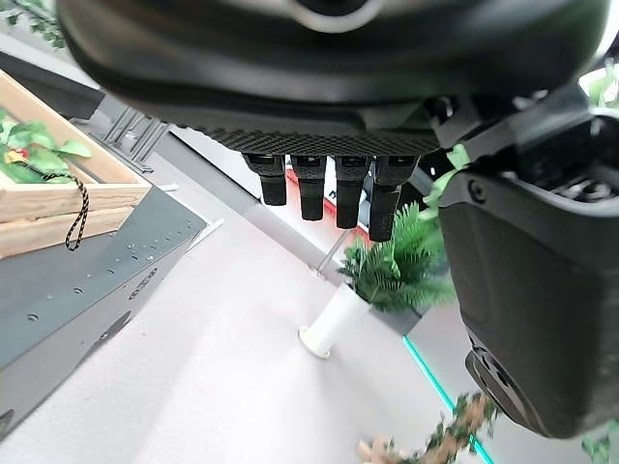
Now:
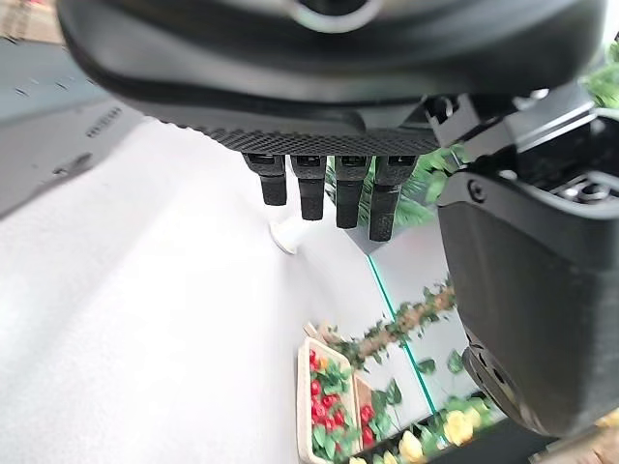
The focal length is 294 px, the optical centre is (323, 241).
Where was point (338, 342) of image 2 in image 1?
[398, 461]
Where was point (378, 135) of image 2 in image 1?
on the gripper
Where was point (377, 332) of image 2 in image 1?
[440, 438]
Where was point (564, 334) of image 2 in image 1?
on the gripper
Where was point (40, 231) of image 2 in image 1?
[84, 400]
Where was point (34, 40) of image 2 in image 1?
[84, 239]
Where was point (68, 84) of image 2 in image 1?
[114, 270]
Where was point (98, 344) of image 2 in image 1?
out of view
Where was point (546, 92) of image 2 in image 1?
on the gripper
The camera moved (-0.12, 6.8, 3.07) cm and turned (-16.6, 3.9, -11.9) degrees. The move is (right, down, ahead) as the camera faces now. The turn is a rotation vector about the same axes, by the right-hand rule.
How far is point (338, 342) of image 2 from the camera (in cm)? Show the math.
Match in image 1: (398, 461)
Lens distortion: small
Corrected for the turn = (398, 461) rotated by (16.6, -3.9, 11.9) degrees = (336, 355)
Parallax in y = 355 - 342 = 13 px
Pixels from centre = 355 - 241 = 114 px
Depth = (focal length * move down - pixels from centre * move ahead) / parallax = (294 * 6.8 - 114 * 3.07) / 13 = (1999.2 - 349.98) / 13 = 1649.22 / 13 = 126.9 cm
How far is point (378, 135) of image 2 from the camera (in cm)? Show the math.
Match in image 1: it moves with the camera, so can't triangulate
Depth by eye ≈ 6.8 cm
